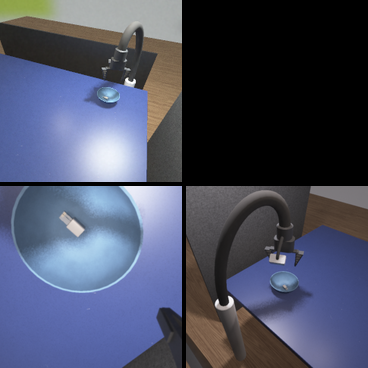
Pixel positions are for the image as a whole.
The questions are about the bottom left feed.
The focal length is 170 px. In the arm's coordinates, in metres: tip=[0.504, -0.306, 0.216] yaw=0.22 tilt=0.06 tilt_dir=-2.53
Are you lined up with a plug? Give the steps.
Plug: pixel (72, 224)
Going straight down, the gripper lands at: (91, 228)
Error right in the image ≈ -0.025 m
Error up in the image ≈ 0.010 m
Image right, in the arm's axes = (cos(yaw), sin(yaw)) = (cos(0.22), sin(0.22)) = (0.976, 0.218)
Image up, in the arm's axes = (-sin(yaw), cos(yaw)) = (-0.218, 0.976)
Move = error right · image right + error up · image up = -0.025 · (0.976, 0.218) + 0.010 · (-0.218, 0.976) = (-0.027, 0.004) m
New position = tip + move = (0.504, -0.306) + (-0.027, 0.004) = (0.477, -0.302) m
Length of the move = √((-0.027)² + 0.004²) = 0.027 m
Lined up (within 0.02 m)? 0.027 ≥ 0.02, so no
